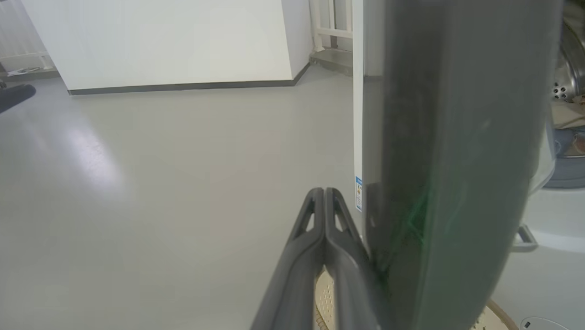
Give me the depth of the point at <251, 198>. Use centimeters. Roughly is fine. 86
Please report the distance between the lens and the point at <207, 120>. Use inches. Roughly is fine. 57
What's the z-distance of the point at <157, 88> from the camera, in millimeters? 2013
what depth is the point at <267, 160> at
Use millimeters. 1043
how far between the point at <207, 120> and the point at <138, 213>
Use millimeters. 704
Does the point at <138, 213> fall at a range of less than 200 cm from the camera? Yes
